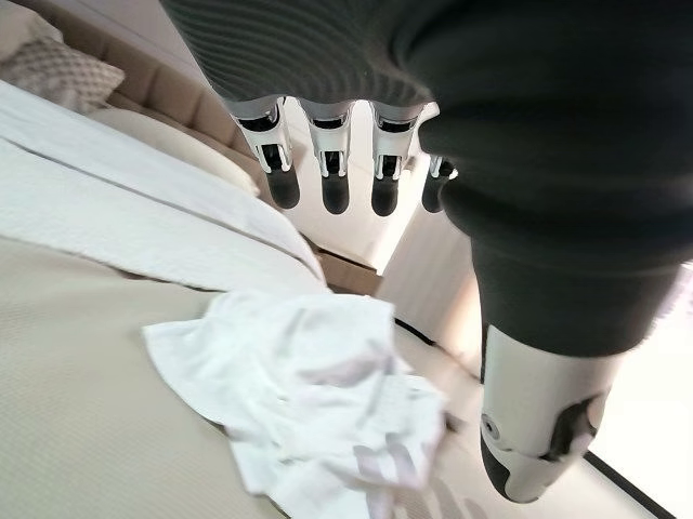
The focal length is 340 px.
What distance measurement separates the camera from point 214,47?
67 mm

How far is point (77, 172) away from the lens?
0.513 meters

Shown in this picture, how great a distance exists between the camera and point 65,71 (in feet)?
3.787

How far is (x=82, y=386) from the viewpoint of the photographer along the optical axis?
155 millimetres

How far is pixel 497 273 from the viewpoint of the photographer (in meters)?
0.063

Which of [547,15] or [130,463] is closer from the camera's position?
[547,15]

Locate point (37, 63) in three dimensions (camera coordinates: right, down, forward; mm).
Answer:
(-1064, -730, 1112)

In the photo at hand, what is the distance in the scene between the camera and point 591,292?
54 mm

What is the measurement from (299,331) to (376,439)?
0.289ft

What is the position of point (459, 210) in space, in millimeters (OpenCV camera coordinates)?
(19, -13, 62)

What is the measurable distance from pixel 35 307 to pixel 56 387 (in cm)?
7.1

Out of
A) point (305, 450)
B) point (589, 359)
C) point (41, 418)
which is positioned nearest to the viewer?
point (589, 359)

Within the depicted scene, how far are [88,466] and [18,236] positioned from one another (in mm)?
230

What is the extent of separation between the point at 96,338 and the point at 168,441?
0.084 metres

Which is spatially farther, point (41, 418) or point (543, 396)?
point (41, 418)

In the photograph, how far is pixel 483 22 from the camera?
1.75 inches

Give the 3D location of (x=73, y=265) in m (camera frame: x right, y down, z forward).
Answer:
(-0.212, -0.011, 0.254)

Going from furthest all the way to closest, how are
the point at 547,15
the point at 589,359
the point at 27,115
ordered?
the point at 27,115
the point at 589,359
the point at 547,15

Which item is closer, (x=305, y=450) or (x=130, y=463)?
(x=130, y=463)

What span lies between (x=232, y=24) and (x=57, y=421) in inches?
6.21

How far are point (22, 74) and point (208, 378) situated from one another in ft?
5.031

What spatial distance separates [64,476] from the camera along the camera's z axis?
115mm

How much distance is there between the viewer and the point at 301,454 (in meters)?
0.167
